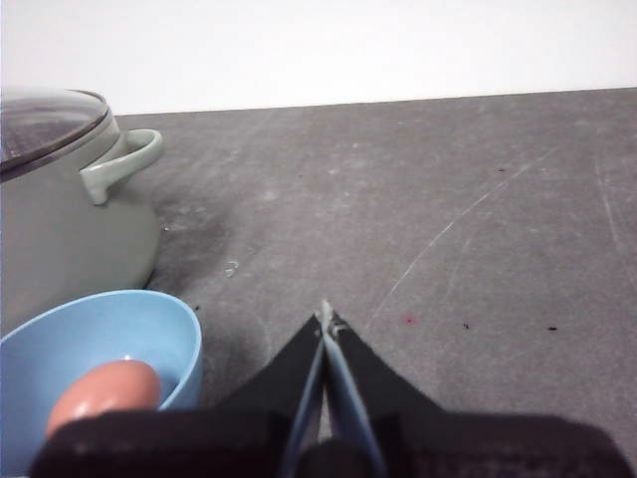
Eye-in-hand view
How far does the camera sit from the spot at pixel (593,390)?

9.7 in.

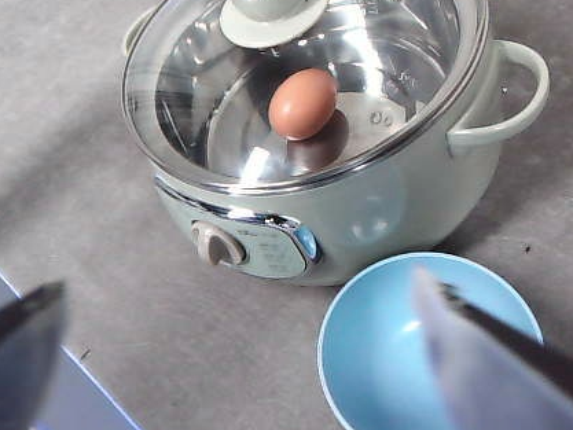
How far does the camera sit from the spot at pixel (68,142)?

24.3 in.

